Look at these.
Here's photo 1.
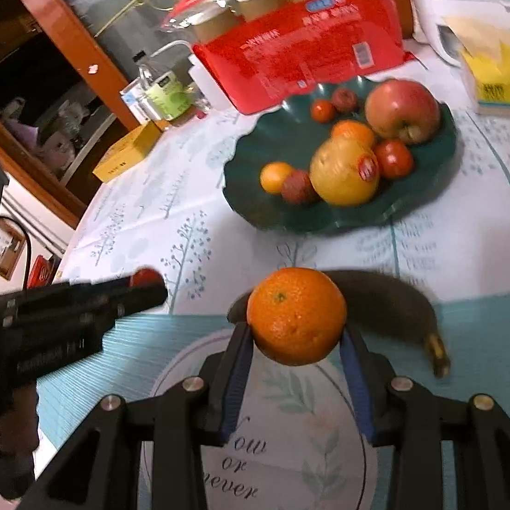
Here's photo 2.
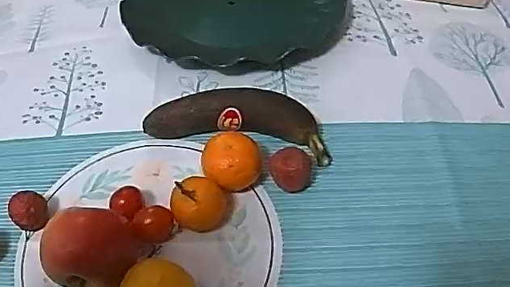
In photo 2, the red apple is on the left.
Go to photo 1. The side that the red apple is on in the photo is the right.
